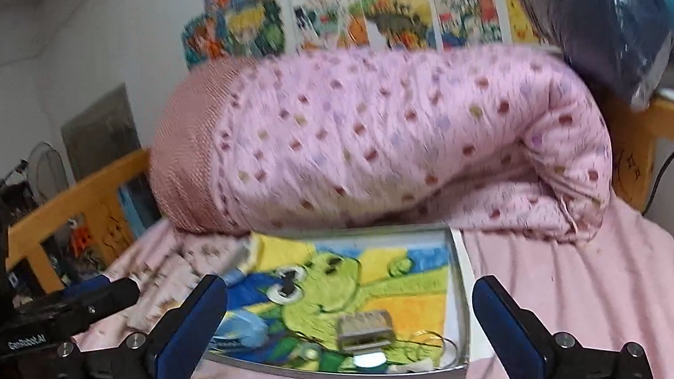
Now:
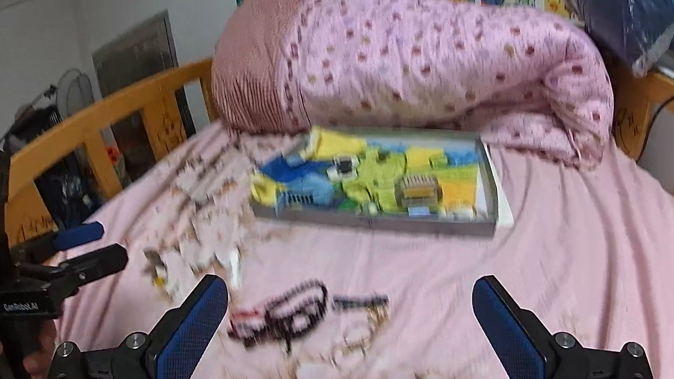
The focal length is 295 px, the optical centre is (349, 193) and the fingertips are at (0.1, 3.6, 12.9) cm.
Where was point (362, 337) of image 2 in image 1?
out of view
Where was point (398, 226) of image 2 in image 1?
out of view
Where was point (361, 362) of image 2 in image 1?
out of view
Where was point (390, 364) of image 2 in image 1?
out of view
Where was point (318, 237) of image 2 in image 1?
out of view
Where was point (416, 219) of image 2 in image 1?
[361, 374]
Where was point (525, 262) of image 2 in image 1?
out of view
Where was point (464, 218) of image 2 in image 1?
[422, 369]
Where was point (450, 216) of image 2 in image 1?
[402, 368]
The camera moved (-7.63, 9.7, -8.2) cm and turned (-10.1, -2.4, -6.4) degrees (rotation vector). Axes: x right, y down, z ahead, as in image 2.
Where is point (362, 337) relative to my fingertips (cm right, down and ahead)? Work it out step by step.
Match in image 1: out of view, so can't triangulate
Depth by eye ≈ 25.5 cm
Right of the camera ≈ 1.2 cm
Down from the camera ≈ 13.6 cm
Offset = (right, down, depth) − fingertips = (1.2, 13.6, 25.5) − (0.1, 3.6, 12.9) = (1.1, 10.0, 12.6) cm
Would closing now pinch that exact spot? no
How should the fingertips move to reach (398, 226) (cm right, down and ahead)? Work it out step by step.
Match in image 1: out of view, so can't triangulate
Depth by eye ≈ 36.1 cm
Right of the camera = (x − centre x) × depth ÷ focal length = (398 − 349) × 36.1 ÷ 295 = 6.0 cm
Down from the camera = (y − centre y) × depth ÷ focal length = (226 − 193) × 36.1 ÷ 295 = 4.0 cm
Offset = (right, down, depth) − fingertips = (6.0, 4.0, 36.1) − (0.1, 3.6, 12.9) = (5.9, 0.4, 23.2) cm
Would closing now pinch that exact spot? no
